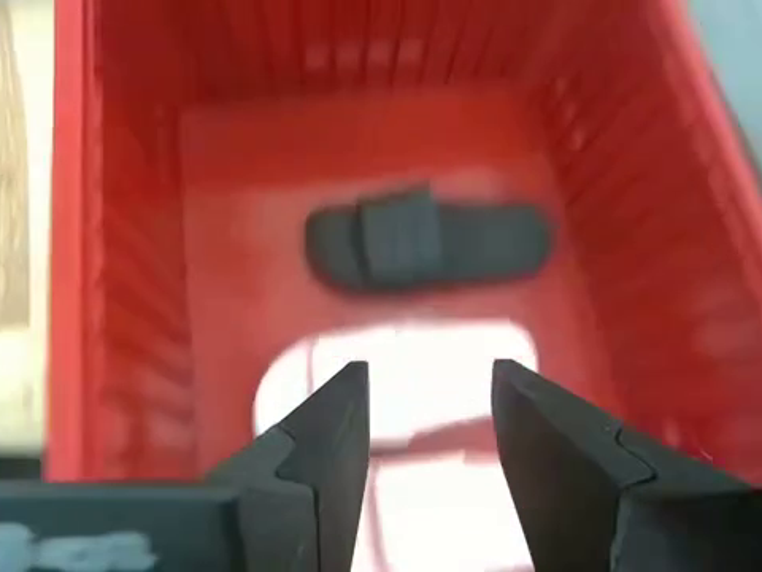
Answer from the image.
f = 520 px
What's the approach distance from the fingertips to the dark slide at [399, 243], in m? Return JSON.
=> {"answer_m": 0.364}
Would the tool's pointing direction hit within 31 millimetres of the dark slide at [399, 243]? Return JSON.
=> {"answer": false}
